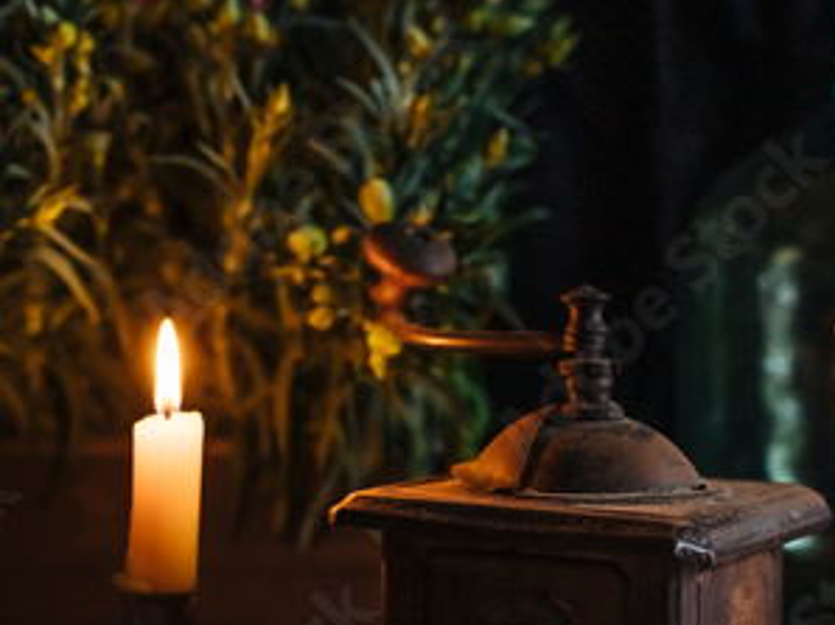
point (514, 500) vs point (79, 177) farther: point (79, 177)
depth order the candle flame vs point (54, 231) - farther: point (54, 231)
point (763, 186) distance from viewpoint (inches): 47.2
dist point (54, 231) to the candle flame at (169, 371) (inches): 8.1
